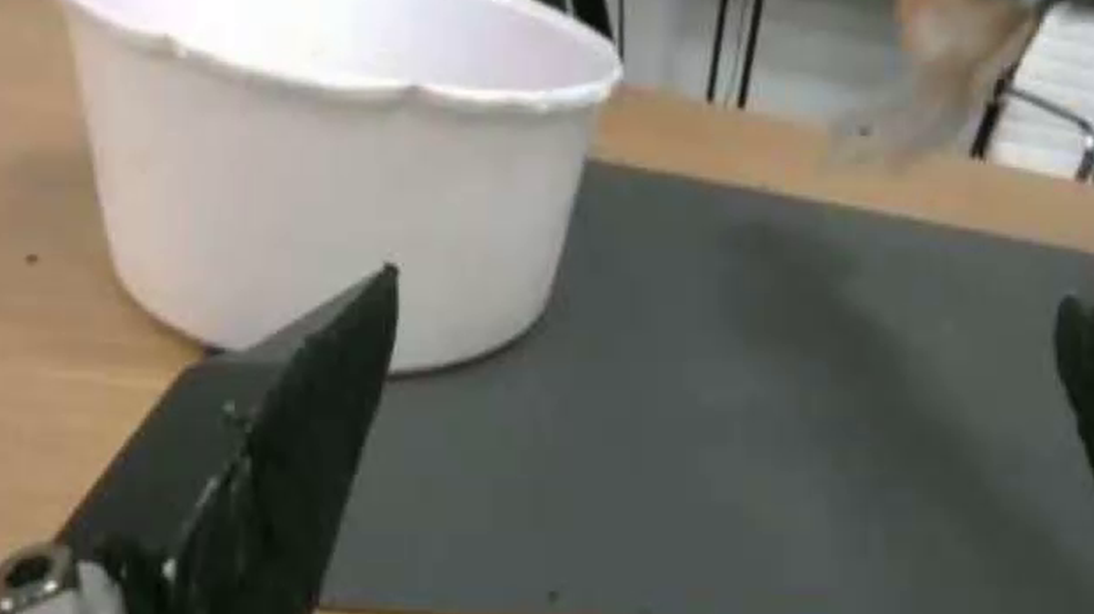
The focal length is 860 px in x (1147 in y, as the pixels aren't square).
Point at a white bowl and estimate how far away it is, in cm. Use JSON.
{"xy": [322, 161], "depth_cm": 28.0}
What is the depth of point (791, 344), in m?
0.44
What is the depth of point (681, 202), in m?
0.58
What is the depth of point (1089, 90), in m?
2.61
